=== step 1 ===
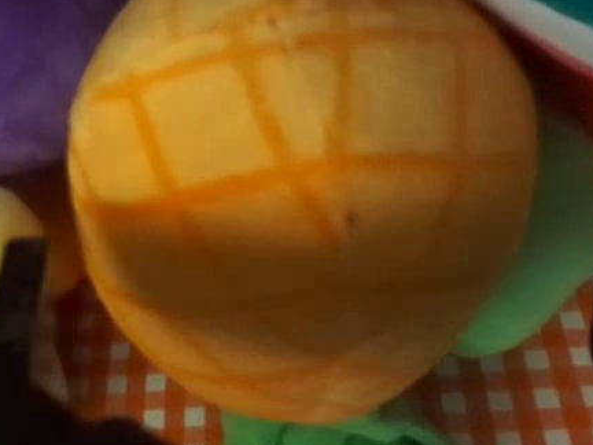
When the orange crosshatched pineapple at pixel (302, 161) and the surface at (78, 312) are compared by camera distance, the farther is the surface at (78, 312).
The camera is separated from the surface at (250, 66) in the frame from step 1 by 5.9 inches.
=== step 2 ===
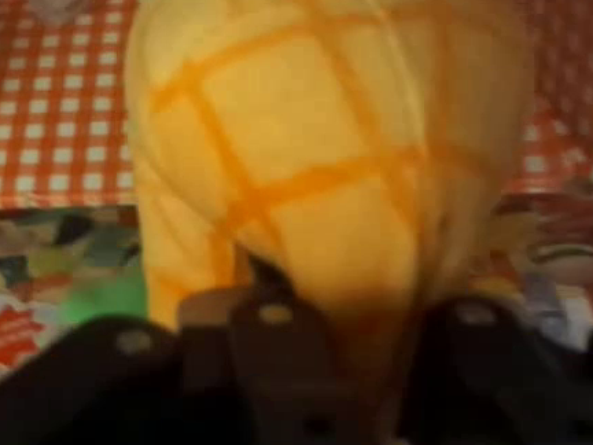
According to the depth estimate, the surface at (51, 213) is 14.6 inches from the camera.
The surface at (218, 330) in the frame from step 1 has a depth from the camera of 6.4 inches.
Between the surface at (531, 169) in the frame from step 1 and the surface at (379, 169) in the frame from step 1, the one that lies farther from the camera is the surface at (531, 169) in the frame from step 1.
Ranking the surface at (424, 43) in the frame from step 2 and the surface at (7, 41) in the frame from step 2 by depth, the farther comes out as the surface at (7, 41) in the frame from step 2.
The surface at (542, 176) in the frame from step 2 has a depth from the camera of 12.0 inches.
